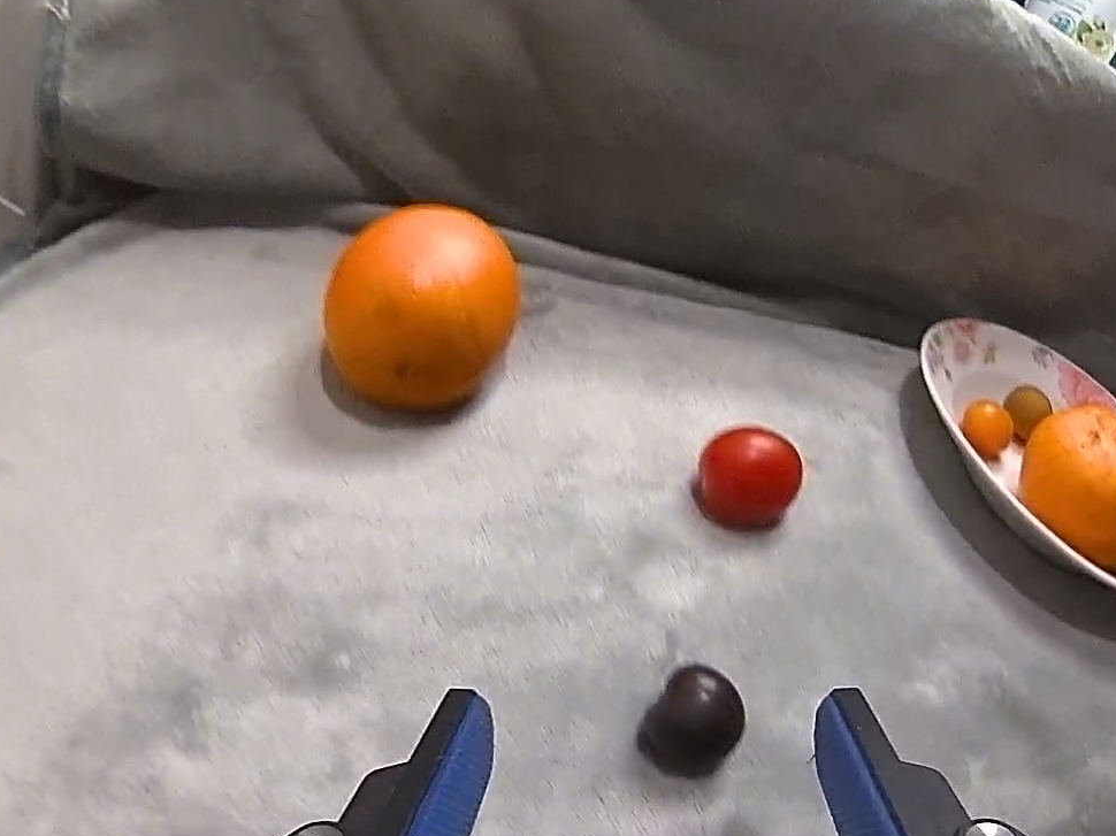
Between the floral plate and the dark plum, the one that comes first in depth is the dark plum.
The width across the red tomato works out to 3.3cm.
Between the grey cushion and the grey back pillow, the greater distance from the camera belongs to the grey back pillow.
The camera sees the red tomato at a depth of 21.3cm.
